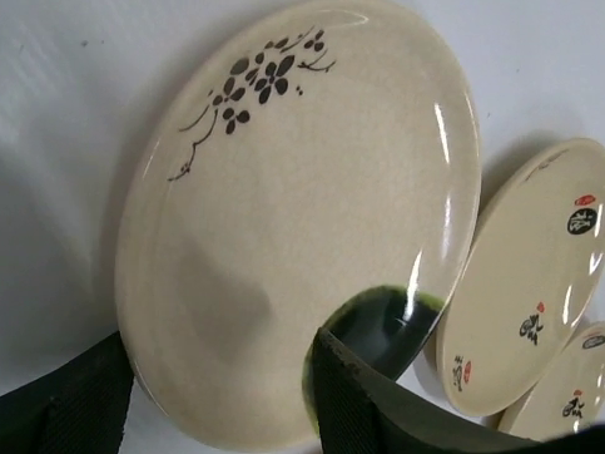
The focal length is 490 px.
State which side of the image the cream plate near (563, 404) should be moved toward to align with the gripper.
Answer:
left
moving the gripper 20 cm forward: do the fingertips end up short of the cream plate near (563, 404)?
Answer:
No
